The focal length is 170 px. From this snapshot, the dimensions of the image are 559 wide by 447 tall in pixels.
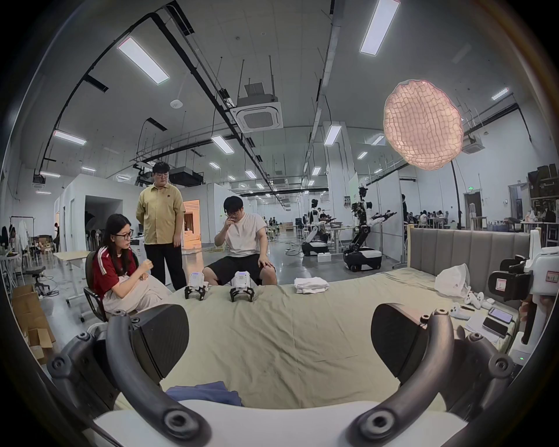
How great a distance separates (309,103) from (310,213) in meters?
3.838

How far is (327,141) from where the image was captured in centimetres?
466.3

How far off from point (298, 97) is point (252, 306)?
579.8 cm

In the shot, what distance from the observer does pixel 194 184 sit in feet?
22.354

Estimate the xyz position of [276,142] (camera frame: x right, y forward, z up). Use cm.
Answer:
(-13.9, 685.7, 365.8)

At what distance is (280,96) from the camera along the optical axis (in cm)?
430.0

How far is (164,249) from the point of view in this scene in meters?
1.535

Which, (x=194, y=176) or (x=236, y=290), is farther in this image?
(x=194, y=176)

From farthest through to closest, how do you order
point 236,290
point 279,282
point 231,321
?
point 279,282 > point 236,290 > point 231,321

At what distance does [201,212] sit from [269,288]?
677.5 centimetres

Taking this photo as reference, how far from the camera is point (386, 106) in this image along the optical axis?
3.544 ft

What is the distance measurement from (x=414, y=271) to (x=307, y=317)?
100.6cm

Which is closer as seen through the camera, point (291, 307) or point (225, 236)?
point (291, 307)

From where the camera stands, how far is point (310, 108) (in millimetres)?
4897

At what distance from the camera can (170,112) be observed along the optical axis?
4.040m

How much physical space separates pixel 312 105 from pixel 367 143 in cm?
317.5

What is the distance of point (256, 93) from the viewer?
4097 millimetres

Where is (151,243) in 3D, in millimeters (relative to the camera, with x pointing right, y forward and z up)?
(-1366, 1413, -211)

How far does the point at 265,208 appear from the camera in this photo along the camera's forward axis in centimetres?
761.0

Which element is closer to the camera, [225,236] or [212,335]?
[212,335]

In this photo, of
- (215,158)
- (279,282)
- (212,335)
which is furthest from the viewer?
(215,158)

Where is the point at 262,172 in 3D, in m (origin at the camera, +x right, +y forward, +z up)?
(-0.832, 7.511, 2.433)

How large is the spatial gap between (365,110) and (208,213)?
7644mm
